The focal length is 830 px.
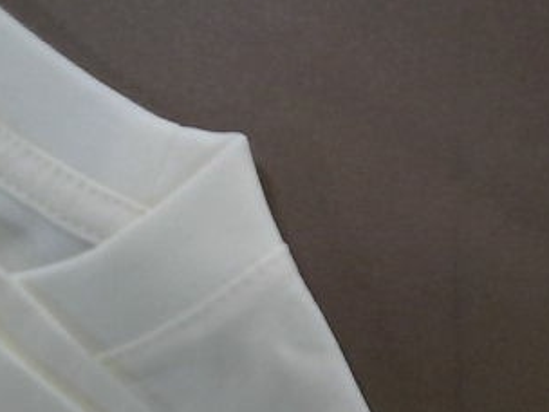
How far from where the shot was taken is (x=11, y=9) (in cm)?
17.9

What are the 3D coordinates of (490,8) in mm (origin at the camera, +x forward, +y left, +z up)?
(162, -42, 38)

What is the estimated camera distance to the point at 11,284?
17.1 cm

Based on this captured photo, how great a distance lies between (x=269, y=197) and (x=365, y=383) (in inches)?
1.59

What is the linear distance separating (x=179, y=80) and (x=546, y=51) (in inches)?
2.83

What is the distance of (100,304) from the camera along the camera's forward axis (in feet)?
0.548

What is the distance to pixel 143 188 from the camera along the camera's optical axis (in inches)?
6.65

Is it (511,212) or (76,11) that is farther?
(76,11)

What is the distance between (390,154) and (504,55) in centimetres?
2.9

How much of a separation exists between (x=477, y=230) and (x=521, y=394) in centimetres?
3.2

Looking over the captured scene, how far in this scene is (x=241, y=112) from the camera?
6.61 inches

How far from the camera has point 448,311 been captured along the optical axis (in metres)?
0.154

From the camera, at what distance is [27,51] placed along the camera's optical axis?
177 millimetres

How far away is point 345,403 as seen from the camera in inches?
6.12

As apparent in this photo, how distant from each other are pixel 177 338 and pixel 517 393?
0.066m

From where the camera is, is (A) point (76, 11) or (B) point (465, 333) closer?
(B) point (465, 333)

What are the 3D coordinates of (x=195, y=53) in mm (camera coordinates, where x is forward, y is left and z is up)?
(171, 15, 30)

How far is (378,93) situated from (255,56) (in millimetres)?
26

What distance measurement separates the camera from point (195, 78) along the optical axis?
0.560ft

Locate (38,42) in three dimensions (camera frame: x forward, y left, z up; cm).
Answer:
(17.7, 4.7, 3.2)
